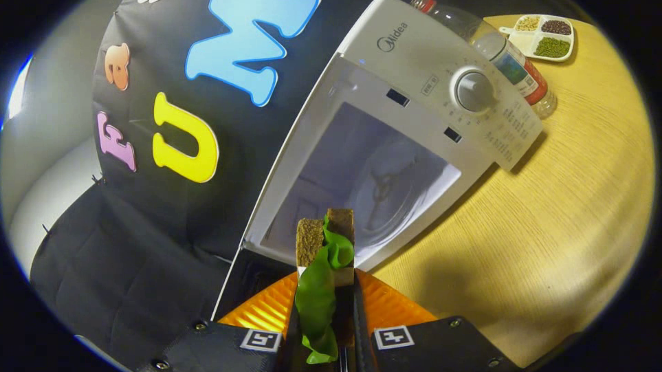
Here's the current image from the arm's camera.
Does the gap between the lens and the open white microwave at (404, 100) exceed 80 millimeters? (yes/no)
yes

For this image, determine the depth of the round grey dial at (474, 91).
137 millimeters

Measure how far the orange ribbed plate at (393, 309) and the open white microwave at (404, 100) are from each other.
182 millimeters

Could you work out the distance between the round grey dial at (474, 91) and the spot at (176, 116)?
738 millimeters

